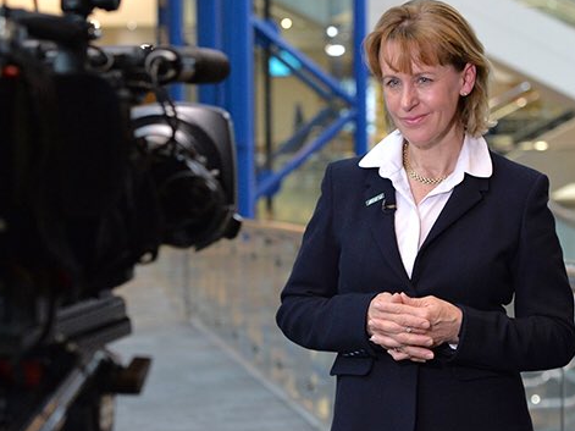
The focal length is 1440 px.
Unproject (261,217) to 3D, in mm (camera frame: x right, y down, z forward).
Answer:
(-242, 23, 13730)

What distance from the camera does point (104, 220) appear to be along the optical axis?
4.40 feet

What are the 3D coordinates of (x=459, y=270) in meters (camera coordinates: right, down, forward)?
(0.30, 0.09, 2.47)

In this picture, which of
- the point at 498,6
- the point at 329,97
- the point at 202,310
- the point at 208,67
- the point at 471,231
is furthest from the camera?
the point at 498,6

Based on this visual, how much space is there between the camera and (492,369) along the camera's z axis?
247cm

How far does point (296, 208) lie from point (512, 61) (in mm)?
3937

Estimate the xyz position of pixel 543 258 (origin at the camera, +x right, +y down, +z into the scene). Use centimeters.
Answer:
(44, 7, 248)

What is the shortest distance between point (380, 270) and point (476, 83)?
38 cm

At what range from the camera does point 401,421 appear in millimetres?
2449

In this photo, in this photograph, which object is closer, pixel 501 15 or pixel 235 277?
pixel 235 277

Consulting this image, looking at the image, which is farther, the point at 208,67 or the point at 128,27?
the point at 128,27

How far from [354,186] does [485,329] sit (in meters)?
0.37

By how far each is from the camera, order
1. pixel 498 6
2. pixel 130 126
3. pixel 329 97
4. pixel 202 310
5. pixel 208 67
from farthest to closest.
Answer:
pixel 498 6, pixel 329 97, pixel 202 310, pixel 208 67, pixel 130 126

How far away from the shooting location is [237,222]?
1.90m

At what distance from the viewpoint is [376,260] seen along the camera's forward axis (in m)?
2.52

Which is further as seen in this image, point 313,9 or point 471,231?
point 313,9

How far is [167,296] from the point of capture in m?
2.57

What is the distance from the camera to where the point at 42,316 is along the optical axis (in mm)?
1285

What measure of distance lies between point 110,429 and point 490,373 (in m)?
1.15

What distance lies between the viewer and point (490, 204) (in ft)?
8.21

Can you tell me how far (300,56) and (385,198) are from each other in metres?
9.23

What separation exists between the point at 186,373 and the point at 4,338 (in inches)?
89.7

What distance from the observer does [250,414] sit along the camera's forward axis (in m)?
4.23
